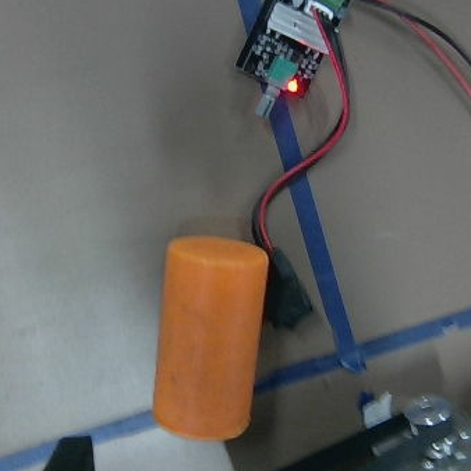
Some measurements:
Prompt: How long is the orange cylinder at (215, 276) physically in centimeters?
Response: 8.7 centimeters

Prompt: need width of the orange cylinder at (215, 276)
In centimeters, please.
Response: 4.3 centimeters

